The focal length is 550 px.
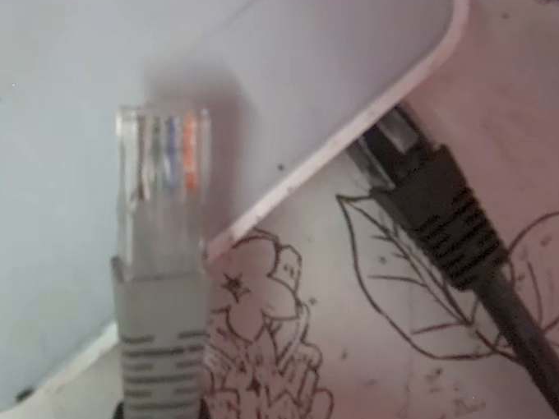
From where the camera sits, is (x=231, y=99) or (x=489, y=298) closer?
(x=231, y=99)

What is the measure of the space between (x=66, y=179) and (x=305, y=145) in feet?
0.125

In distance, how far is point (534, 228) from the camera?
0.126 meters

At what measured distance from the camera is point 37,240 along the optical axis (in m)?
0.082

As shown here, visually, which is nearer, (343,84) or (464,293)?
(343,84)

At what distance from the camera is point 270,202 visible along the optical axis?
0.091 metres

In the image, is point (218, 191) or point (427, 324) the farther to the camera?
point (427, 324)

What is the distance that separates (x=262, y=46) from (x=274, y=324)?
51mm

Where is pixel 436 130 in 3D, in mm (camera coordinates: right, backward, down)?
(30, -119, -16)

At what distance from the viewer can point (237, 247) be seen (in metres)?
0.110

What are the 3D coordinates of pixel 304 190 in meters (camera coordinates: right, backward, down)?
(0.004, -0.113, -0.004)

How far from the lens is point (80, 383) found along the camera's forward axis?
4.12 inches

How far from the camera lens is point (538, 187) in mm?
126

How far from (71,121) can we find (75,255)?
0.020 metres

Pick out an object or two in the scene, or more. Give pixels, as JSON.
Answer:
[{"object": "plug", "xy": [163, 183]}, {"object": "black cable", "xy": [436, 208]}]

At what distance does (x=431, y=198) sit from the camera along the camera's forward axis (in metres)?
0.106

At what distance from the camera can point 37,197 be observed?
81 mm
